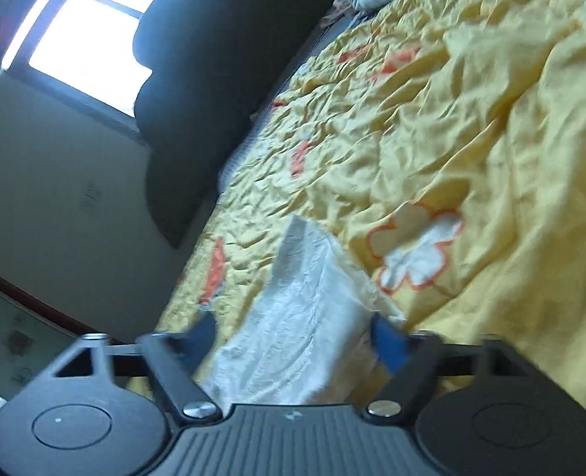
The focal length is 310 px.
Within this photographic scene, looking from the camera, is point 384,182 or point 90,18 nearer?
point 384,182

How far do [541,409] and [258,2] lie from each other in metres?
1.68

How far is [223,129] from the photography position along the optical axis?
137.1cm

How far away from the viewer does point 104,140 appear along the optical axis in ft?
4.18

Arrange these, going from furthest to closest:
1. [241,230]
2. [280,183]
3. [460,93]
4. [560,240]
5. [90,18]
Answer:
[90,18]
[241,230]
[280,183]
[460,93]
[560,240]

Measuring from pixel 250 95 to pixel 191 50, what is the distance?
1.203 feet

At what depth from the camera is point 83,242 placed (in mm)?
1375

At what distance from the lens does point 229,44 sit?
1.25m

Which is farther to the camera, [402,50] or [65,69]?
[65,69]

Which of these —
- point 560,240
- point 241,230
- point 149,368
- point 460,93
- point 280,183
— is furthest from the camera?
point 241,230

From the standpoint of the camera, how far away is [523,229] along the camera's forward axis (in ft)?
0.41

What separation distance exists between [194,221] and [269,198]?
112.5 centimetres

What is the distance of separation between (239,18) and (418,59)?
1354mm

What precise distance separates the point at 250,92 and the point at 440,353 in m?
1.48

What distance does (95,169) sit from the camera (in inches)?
51.19

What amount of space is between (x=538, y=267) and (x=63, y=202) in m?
1.75

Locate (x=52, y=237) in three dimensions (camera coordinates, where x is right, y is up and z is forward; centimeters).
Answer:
(-127.8, 1.4, 131.4)

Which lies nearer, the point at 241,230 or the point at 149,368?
the point at 149,368

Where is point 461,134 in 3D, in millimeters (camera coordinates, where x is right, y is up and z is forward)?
(118, 73, 189)

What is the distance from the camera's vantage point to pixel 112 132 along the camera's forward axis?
1.28 m

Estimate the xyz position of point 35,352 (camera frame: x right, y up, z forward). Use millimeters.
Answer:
(-1325, -576, 1124)

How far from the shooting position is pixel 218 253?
561mm

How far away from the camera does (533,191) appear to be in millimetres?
124
